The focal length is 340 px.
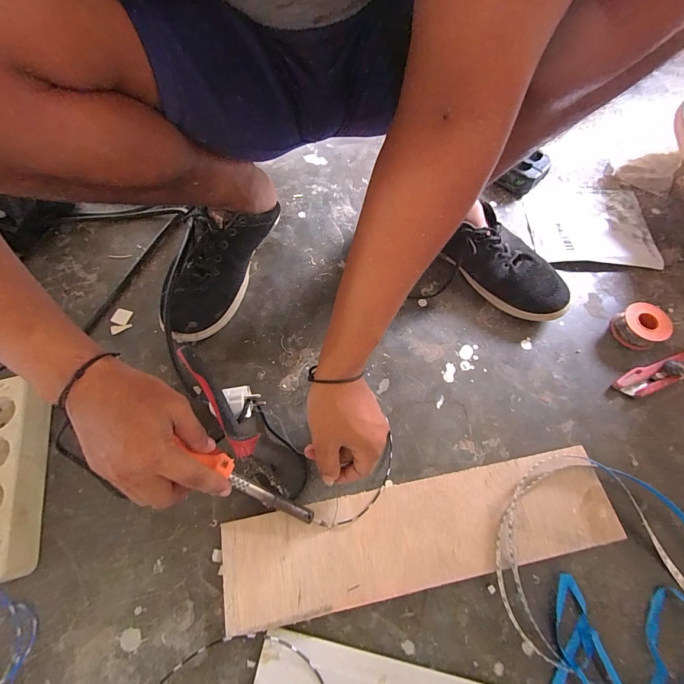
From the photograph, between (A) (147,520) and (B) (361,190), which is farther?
(B) (361,190)

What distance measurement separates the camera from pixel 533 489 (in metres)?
0.365

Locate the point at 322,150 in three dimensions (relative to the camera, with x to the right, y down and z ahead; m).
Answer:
(-0.035, -0.348, 0.619)

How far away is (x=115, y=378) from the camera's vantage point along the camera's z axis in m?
0.269

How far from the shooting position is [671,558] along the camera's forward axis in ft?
1.156

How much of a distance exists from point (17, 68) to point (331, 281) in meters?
0.365

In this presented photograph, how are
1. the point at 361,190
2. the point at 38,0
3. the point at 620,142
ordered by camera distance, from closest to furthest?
the point at 38,0
the point at 361,190
the point at 620,142

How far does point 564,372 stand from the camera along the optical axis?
44.3 cm

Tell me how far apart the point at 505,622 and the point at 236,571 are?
26.5cm

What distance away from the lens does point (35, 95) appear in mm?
168

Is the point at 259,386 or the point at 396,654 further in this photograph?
the point at 259,386

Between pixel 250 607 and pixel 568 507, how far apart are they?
1.095 feet

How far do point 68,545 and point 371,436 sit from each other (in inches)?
13.15

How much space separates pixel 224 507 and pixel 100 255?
0.414 meters

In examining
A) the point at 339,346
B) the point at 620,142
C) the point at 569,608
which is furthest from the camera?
the point at 620,142

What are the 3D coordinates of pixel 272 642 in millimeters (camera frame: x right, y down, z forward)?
(-64, 276, 313)

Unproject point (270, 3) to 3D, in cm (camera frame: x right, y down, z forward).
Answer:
(-5.2, -24.5, 24.6)

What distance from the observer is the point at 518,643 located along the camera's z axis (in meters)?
0.323

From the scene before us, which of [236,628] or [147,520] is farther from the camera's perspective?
[147,520]

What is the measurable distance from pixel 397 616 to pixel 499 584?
103 mm

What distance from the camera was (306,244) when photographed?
522 millimetres

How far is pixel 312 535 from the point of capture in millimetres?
343

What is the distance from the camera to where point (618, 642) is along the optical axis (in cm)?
32.2
